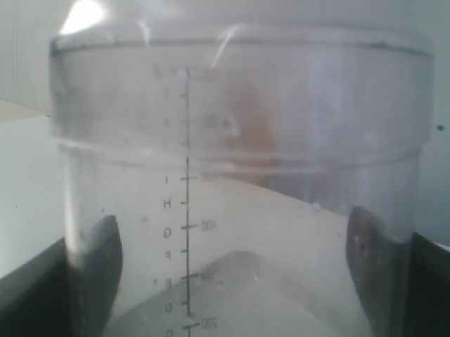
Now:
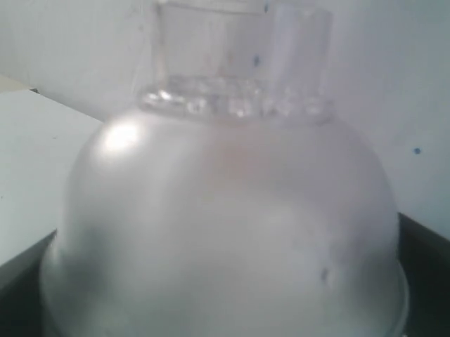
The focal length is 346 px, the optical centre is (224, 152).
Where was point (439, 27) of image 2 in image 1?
[442, 12]
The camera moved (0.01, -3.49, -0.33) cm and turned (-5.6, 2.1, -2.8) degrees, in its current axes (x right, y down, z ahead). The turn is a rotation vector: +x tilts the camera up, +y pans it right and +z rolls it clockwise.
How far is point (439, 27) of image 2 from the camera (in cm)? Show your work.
Same point in image 1: (442, 12)
Lens distortion: small
With the camera's turn undone = (442, 12) rotated by (5.6, -2.1, 2.8) degrees = (441, -14)
Disparity in y = -14 - 27 = -41 px
Pixels from centre = -14 - 152 = -166 px
Depth = (focal length * move down - pixels from centre * move ahead) / disparity = (346 * (-3.49) - (-166) * (-0.33)) / (-41) = (-1207.54 - 54.78) / (-41) = -1262.32 / (-41) = 30.8 cm
